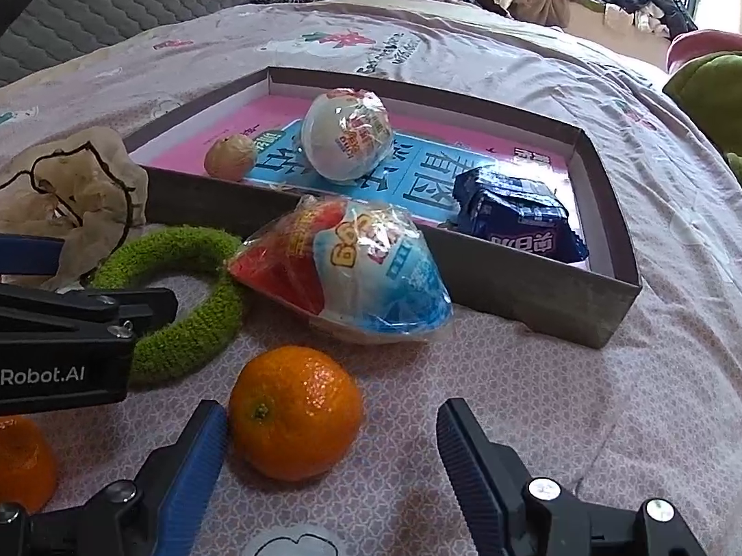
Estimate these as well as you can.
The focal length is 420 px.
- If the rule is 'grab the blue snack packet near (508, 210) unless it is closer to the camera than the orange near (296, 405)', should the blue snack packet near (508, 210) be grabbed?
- yes
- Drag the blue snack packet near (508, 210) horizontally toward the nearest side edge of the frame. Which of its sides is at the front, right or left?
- right
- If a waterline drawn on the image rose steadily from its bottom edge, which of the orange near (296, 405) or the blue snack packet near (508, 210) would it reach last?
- the blue snack packet
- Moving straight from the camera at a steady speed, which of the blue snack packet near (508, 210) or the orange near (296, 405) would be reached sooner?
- the orange
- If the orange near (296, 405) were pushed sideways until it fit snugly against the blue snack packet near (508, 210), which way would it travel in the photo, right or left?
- right
